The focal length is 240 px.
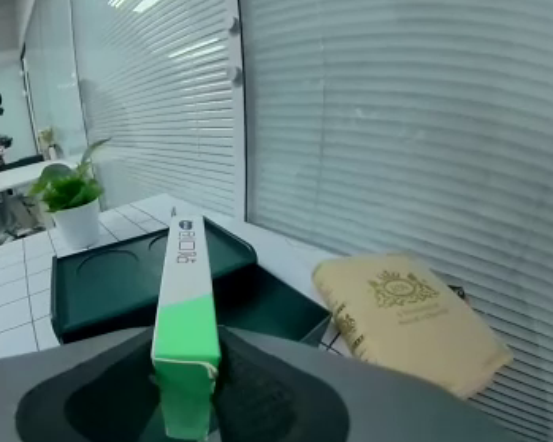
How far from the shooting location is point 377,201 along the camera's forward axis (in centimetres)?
44.2

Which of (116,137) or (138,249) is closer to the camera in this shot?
(138,249)

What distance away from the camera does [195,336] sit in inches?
3.13

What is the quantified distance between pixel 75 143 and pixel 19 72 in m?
3.059

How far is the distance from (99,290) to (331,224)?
1.394ft

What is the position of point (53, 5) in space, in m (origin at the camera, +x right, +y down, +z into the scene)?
(-1.392, -1.579, 0.801)

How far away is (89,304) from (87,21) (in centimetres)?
132.5

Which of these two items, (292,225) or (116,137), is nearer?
(292,225)

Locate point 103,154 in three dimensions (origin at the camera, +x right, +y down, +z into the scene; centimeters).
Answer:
(-84.6, -34.5, 95.8)

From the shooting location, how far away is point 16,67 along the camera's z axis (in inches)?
69.23

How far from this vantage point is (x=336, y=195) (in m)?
0.478

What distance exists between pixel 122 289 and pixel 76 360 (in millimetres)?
204

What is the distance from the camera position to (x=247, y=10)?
0.406 metres

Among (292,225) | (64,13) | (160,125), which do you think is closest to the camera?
(292,225)

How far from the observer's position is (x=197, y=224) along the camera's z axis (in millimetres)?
137

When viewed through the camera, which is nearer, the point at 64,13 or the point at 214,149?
the point at 214,149

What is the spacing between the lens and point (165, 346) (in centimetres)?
7.3

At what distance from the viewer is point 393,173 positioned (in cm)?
41.4

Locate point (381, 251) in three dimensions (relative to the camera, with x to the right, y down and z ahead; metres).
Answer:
(0.196, 0.055, 0.465)

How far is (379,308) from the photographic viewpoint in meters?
0.280

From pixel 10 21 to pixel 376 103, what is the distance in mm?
4961

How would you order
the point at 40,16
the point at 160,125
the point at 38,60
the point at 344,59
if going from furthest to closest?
1. the point at 38,60
2. the point at 40,16
3. the point at 160,125
4. the point at 344,59

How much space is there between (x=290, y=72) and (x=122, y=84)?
0.693 meters
